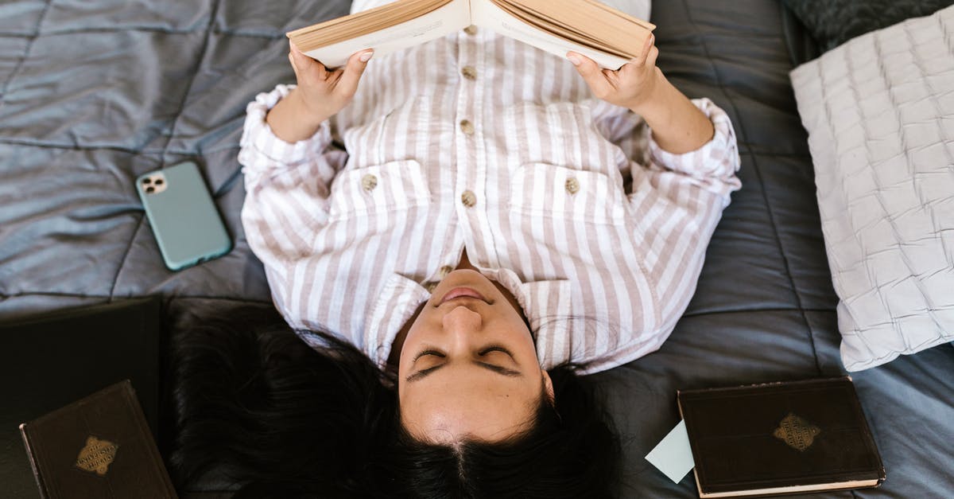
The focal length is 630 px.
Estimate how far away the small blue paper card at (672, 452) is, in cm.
92.7
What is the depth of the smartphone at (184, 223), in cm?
113.8
